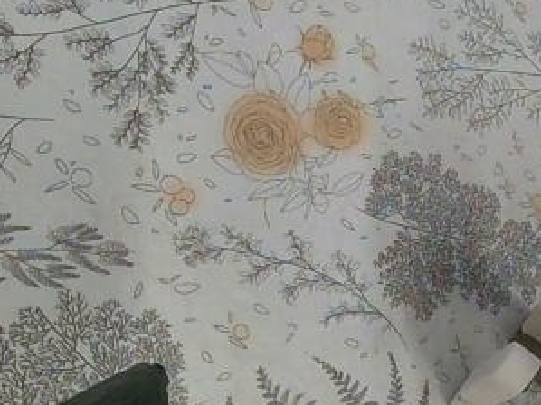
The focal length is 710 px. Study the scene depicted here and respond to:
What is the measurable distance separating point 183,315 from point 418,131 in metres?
0.159

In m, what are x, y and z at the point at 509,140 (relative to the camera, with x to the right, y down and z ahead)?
(0.139, -0.037, 0.403)

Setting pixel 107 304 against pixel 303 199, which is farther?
pixel 303 199

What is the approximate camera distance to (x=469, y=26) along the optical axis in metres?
0.401

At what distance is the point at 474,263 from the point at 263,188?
0.429ft

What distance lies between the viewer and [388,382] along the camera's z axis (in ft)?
1.149

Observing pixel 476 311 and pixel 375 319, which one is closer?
pixel 375 319

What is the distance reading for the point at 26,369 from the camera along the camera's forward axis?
287 mm

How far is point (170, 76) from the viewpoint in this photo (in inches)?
12.89

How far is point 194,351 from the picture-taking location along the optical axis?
31.4cm

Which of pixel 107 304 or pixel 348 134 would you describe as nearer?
pixel 107 304

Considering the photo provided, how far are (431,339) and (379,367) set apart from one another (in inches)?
1.41

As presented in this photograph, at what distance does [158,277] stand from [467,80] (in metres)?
0.206

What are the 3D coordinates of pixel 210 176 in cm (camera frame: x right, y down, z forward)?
(-2.6, -1.1, 32.8)

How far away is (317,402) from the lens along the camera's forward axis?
0.334 metres

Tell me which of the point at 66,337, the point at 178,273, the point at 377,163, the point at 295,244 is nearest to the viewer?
the point at 66,337

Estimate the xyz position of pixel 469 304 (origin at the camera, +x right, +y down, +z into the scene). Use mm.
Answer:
(110, 56, 377)

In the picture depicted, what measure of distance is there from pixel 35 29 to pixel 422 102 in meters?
0.189

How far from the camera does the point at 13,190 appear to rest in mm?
296

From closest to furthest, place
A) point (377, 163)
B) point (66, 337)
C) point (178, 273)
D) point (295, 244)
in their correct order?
point (66, 337) → point (178, 273) → point (295, 244) → point (377, 163)

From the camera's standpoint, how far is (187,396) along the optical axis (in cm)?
31.0

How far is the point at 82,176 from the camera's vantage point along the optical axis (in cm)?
30.7

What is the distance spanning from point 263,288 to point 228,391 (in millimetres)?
49
